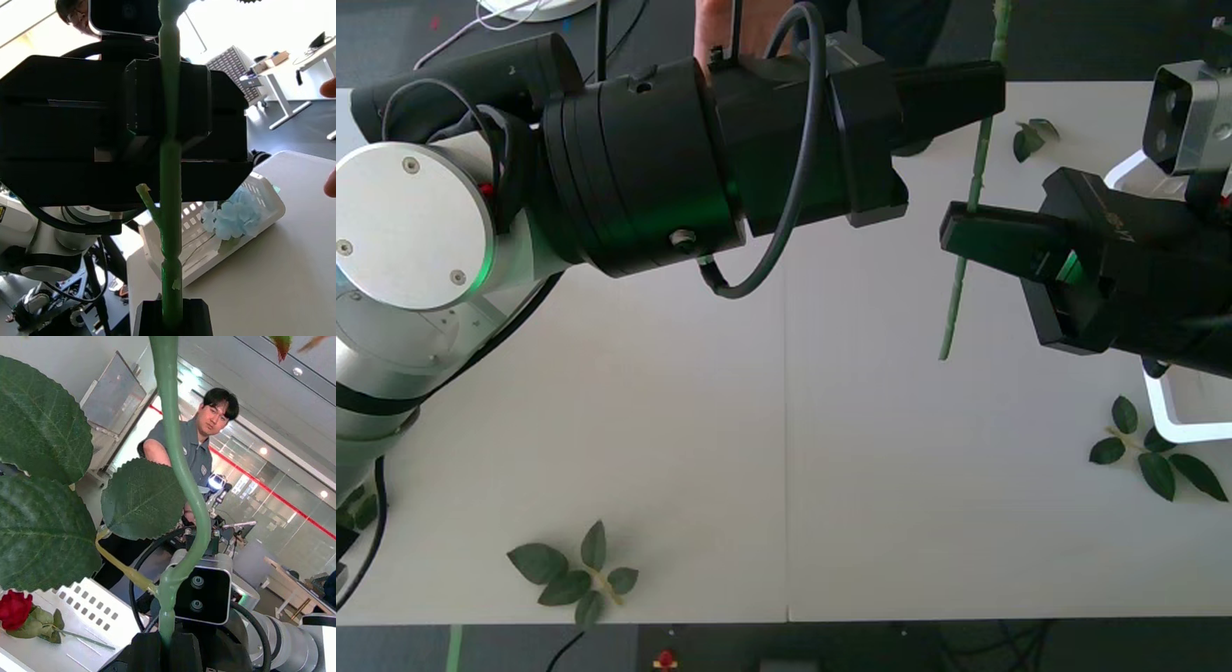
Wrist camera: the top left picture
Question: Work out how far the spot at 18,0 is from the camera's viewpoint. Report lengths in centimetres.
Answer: Approx. 355.5 cm

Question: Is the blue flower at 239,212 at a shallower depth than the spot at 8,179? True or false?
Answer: False

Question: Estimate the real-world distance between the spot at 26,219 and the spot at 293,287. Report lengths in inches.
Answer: Approx. 19.9 in

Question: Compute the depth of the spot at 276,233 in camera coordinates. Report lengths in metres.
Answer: Approx. 0.753 m

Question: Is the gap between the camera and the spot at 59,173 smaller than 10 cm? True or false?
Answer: False

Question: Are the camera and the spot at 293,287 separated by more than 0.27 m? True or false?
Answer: True

